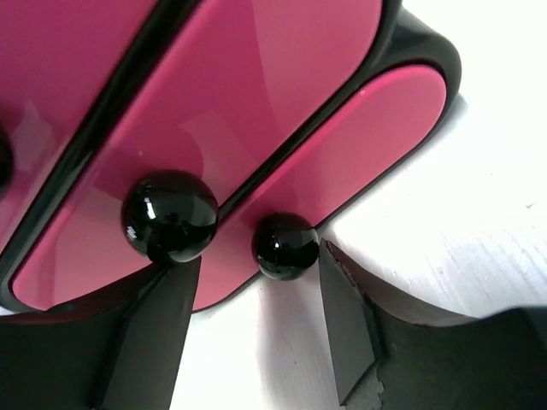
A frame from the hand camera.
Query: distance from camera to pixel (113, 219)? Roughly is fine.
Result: About 5 inches.
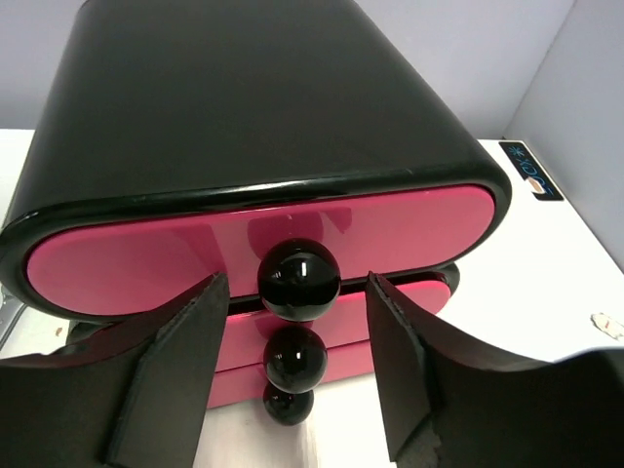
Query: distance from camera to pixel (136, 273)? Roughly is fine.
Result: About 5 inches.
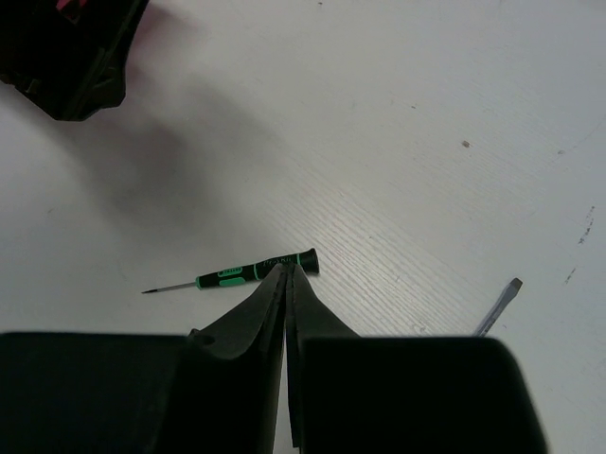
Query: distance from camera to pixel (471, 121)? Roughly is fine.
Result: About 12 inches.
